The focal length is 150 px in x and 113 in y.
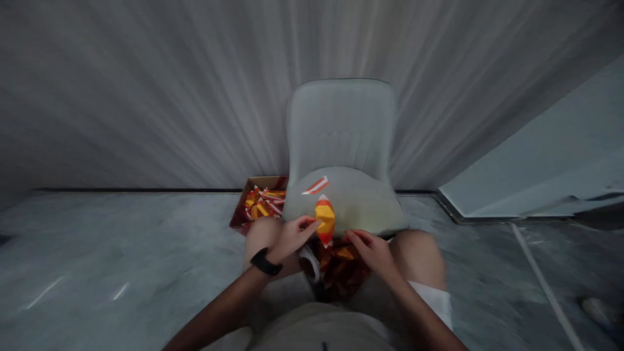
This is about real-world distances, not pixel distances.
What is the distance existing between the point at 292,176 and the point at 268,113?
1.210 feet

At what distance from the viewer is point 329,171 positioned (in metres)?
0.732

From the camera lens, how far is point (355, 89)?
0.523 meters

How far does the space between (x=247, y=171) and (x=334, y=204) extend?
68.8cm

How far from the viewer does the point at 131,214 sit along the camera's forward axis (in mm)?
1248

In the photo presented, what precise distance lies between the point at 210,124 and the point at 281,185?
1.907 feet

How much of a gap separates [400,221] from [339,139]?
0.475 m

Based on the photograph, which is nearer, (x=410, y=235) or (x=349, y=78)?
(x=410, y=235)

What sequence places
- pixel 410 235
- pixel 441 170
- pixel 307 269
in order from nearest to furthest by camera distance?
pixel 410 235
pixel 307 269
pixel 441 170

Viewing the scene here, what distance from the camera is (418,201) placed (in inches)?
42.58

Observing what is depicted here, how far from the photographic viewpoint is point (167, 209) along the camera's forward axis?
4.088 feet

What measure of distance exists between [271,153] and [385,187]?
61.8 cm

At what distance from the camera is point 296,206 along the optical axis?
1.937 feet

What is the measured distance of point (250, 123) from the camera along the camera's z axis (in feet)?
2.242

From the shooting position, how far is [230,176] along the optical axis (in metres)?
1.081

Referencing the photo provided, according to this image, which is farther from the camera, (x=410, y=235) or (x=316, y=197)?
(x=316, y=197)

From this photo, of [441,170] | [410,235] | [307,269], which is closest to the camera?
[410,235]

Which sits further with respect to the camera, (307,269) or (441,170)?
(441,170)

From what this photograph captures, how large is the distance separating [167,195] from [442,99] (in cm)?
209.7

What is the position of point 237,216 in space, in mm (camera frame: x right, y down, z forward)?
(-370, 272, 775)

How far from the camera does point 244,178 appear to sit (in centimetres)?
109.3

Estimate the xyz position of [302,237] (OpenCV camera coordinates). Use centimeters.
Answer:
(-1.8, 18.7, 35.0)

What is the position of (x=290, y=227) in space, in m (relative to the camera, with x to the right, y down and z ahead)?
(-0.044, 0.159, 0.354)
